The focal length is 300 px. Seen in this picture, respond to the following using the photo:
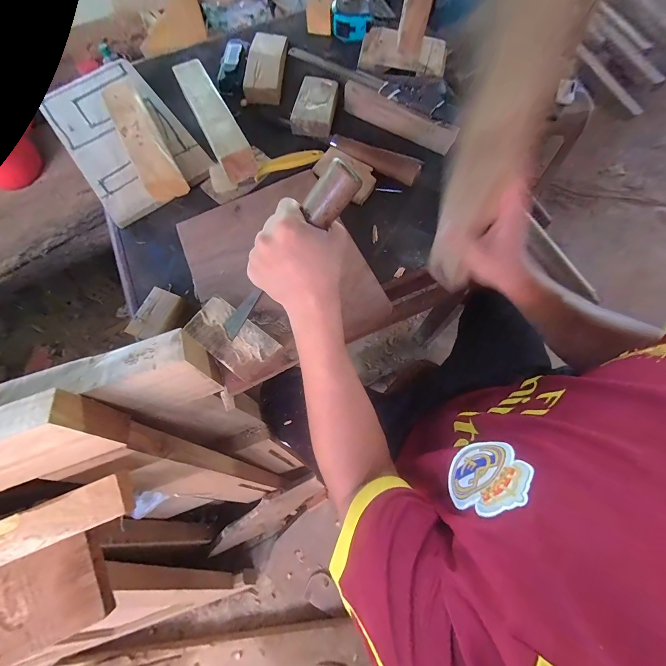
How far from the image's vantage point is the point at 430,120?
1.533ft

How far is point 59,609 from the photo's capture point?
315mm

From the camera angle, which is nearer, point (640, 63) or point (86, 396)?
point (86, 396)

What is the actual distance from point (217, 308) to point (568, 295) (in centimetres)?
42.1

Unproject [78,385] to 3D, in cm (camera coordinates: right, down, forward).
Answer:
(-24.3, 5.0, 29.0)

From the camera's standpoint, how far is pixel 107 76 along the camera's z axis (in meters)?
0.54

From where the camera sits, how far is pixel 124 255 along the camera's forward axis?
0.45 metres

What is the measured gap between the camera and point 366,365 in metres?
1.10

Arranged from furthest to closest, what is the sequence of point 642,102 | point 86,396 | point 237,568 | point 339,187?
point 642,102, point 237,568, point 86,396, point 339,187

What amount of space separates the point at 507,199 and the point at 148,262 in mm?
473

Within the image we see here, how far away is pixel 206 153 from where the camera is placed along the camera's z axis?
1.583ft

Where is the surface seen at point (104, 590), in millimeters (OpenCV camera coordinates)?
(-242, 272, 321)

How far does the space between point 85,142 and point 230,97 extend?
0.25 meters

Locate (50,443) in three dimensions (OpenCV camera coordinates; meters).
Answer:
(-0.254, 0.099, 0.272)

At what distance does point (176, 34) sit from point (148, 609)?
139.8cm

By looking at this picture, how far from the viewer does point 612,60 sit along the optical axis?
131.5 cm

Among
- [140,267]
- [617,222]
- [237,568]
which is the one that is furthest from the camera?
[617,222]

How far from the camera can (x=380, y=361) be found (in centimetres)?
111.6

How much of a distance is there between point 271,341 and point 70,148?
48.0cm

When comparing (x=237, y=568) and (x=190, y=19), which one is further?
(x=237, y=568)

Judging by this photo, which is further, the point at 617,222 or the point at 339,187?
the point at 617,222

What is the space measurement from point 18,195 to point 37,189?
0.137 feet

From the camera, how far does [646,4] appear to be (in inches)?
52.19
